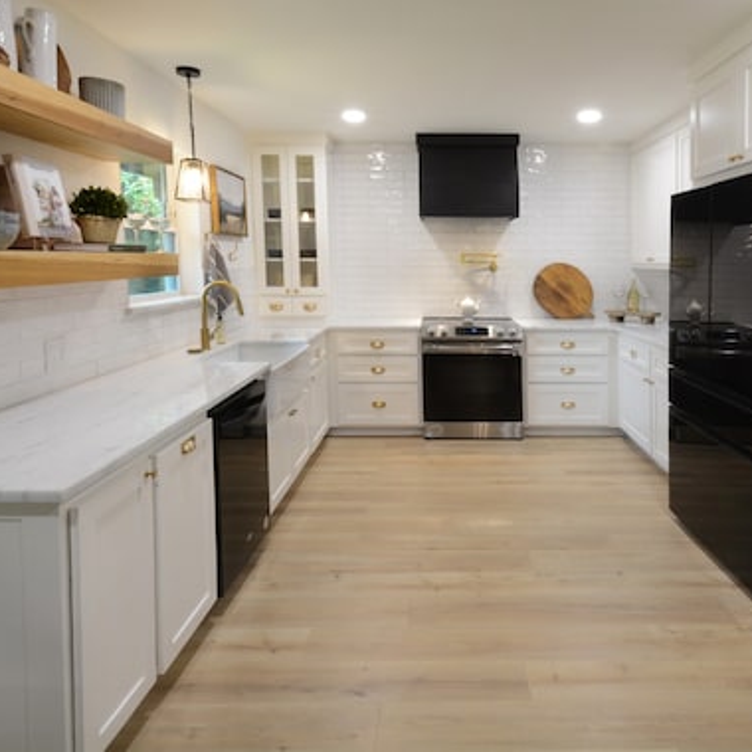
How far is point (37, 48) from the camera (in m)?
1.976
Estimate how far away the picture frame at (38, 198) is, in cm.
208.0
